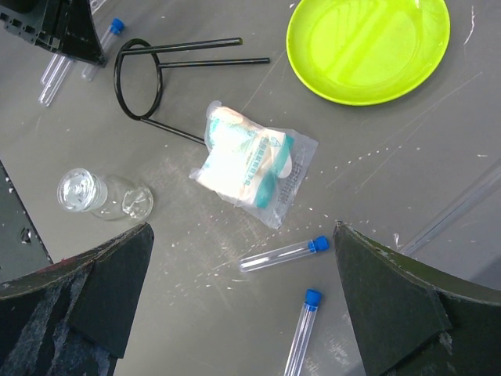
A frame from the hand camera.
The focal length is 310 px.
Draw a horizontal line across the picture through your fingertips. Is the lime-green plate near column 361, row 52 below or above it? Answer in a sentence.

The lime-green plate near column 361, row 52 appears above the fingertips in the picture.

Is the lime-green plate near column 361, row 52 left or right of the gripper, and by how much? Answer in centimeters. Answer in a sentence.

The left/right gap between the gripper fingers and the lime-green plate near column 361, row 52 measures 11.7 cm right.

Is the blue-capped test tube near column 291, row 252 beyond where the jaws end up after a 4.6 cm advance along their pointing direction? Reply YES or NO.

YES

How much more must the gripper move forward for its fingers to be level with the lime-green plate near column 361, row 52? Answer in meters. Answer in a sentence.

The fingertips would draw level with the lime-green plate near column 361, row 52 after a forward move of 0.225 m.

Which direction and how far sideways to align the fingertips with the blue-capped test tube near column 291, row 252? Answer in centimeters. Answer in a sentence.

Laterally, the blue-capped test tube near column 291, row 252 lies away from the gripper tips by 4.4 cm right.

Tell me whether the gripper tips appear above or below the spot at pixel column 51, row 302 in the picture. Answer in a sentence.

In the picture, the gripper tips are above the spot at pixel column 51, row 302.

